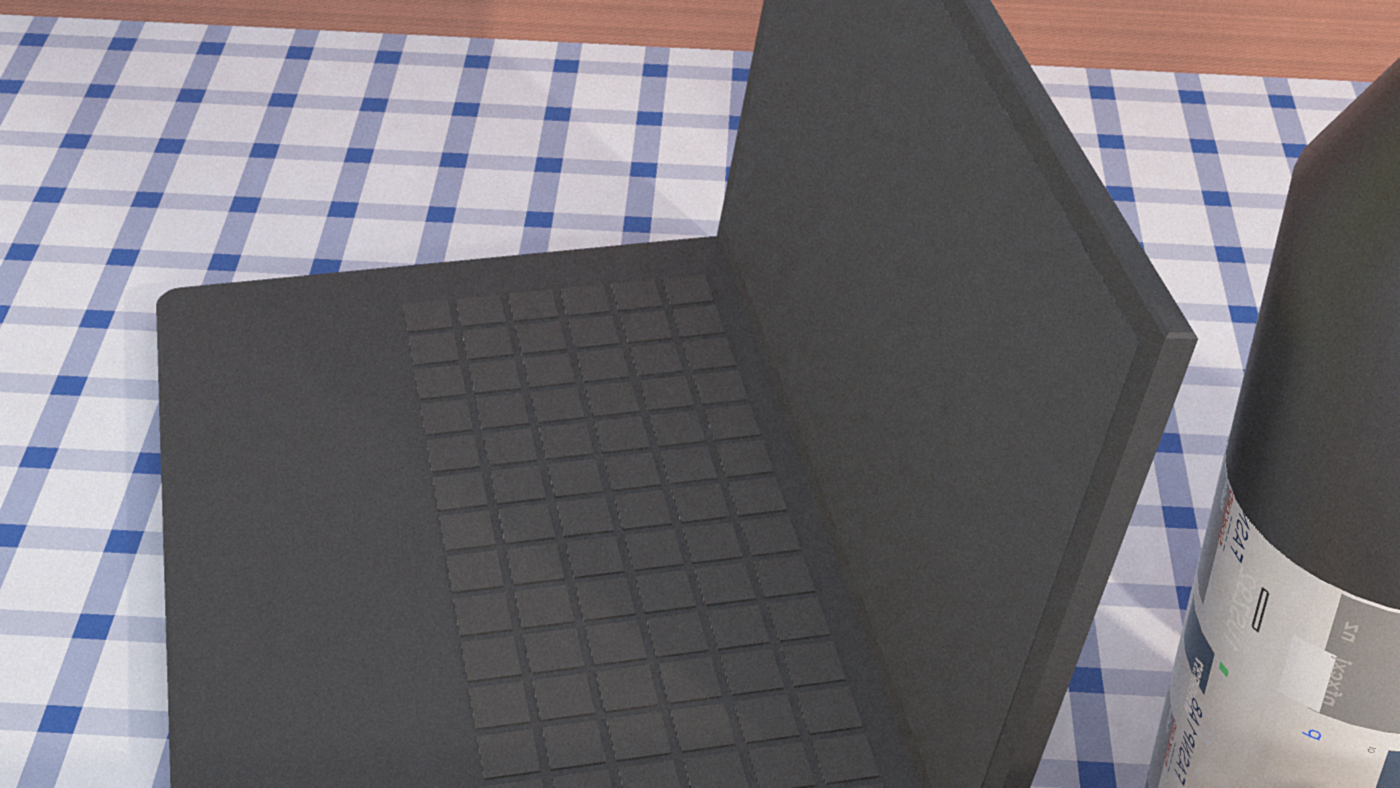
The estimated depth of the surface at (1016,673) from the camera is 559 millimetres.
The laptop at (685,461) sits 732 millimetres from the camera.
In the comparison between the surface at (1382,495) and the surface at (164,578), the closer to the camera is the surface at (1382,495).
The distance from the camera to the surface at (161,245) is 838 millimetres.
